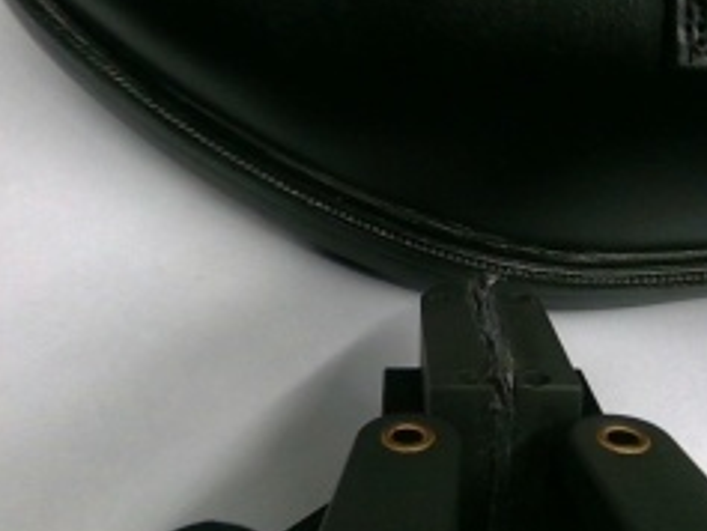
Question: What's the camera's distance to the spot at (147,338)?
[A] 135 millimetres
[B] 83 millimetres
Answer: A

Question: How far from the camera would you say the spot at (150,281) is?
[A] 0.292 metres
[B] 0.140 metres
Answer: B

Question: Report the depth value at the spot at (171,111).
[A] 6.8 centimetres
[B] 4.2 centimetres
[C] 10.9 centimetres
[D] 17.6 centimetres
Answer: C

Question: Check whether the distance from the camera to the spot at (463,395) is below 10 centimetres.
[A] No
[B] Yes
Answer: B

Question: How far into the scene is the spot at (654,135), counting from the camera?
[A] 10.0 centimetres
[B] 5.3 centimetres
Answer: A

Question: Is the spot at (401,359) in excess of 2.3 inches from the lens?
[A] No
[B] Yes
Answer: B

